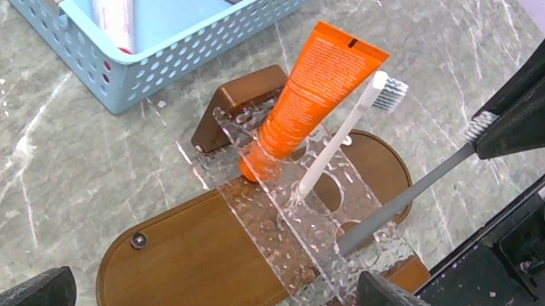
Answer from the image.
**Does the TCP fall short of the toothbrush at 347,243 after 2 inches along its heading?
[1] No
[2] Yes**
2

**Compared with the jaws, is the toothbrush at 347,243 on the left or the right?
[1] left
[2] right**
2

